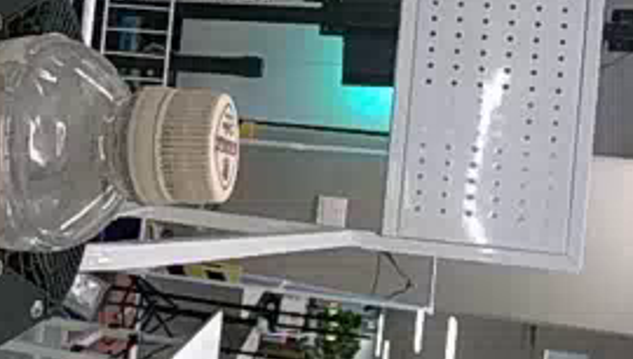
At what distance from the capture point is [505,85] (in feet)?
1.70

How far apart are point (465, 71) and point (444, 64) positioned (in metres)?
0.02

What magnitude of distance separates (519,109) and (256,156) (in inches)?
67.59

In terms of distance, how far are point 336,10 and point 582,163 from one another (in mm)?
1017

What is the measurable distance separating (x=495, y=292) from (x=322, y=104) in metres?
1.03

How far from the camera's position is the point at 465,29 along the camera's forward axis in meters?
0.51

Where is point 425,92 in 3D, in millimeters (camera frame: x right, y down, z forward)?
(107, -87, 516)

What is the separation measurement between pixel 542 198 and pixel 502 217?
0.137 ft

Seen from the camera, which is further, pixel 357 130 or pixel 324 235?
pixel 357 130

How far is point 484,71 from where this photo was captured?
51.4 centimetres

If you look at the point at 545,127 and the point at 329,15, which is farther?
the point at 329,15

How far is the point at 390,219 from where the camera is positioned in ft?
1.71

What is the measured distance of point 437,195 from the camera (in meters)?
0.52

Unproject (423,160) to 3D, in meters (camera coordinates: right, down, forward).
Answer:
(0.104, -0.020, 0.520)

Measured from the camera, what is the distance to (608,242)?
2.09 metres

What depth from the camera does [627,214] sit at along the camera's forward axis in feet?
6.86

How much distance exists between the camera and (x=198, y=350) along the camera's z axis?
1550 millimetres

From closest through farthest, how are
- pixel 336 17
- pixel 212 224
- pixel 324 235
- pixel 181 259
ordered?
pixel 181 259 → pixel 324 235 → pixel 212 224 → pixel 336 17

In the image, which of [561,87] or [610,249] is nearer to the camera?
[561,87]

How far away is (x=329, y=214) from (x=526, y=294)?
82.3 centimetres

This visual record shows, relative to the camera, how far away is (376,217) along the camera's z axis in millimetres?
2136

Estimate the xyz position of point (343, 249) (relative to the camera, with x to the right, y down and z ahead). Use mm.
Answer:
(104, 287, 2153)

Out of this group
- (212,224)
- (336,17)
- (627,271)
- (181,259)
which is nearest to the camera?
(181,259)
